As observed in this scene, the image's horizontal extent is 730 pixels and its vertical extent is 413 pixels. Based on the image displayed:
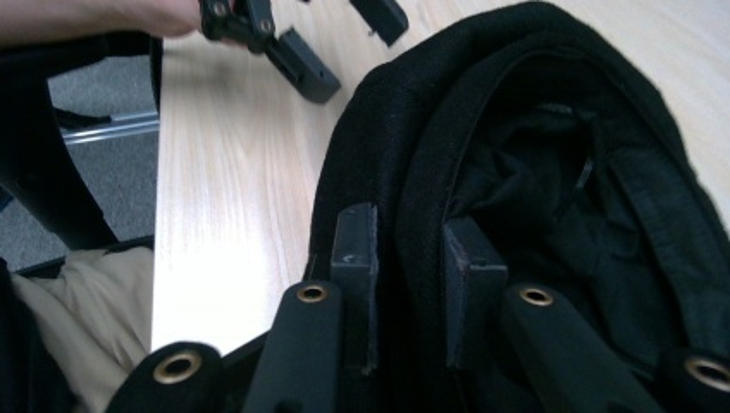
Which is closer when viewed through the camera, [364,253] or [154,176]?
[364,253]

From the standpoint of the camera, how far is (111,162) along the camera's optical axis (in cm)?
109.5

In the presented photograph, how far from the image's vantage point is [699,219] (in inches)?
6.42

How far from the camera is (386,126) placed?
0.308 feet

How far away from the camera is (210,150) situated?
0.291 metres

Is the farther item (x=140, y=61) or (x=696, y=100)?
(x=140, y=61)

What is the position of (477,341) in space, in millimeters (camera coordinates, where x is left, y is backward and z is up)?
(-22, -71, -26)

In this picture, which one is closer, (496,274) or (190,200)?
(496,274)

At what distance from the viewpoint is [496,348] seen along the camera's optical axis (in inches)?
2.65

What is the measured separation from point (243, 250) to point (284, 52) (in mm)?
127

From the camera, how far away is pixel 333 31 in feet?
1.207

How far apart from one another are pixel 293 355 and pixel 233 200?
233 mm

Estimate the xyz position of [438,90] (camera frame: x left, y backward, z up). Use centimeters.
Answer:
(-1.9, -9.9, 3.1)

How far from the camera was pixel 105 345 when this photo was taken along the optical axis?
30.1cm

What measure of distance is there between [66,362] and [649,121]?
0.410m

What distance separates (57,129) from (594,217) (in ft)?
1.498

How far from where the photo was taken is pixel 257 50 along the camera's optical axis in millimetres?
204

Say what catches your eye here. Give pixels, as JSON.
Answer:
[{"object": "black hat", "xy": [534, 172]}]
